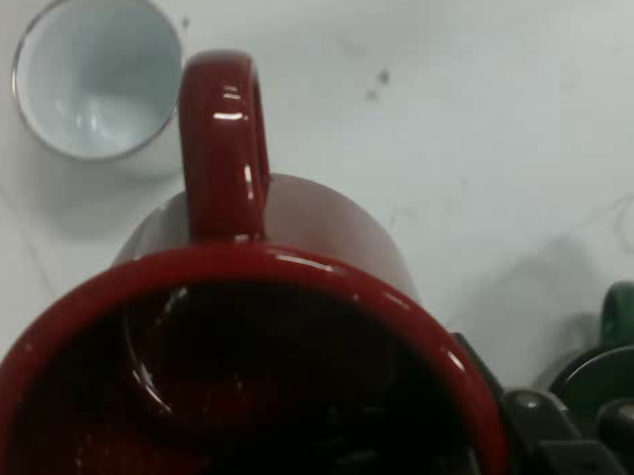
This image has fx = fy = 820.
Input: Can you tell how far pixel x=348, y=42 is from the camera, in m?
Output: 0.452
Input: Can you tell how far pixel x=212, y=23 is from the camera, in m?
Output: 0.464
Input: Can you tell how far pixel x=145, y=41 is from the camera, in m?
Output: 0.422
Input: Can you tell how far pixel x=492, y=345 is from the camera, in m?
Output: 0.431
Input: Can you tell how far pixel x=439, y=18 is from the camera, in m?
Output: 0.446
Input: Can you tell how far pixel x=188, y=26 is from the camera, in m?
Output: 0.466
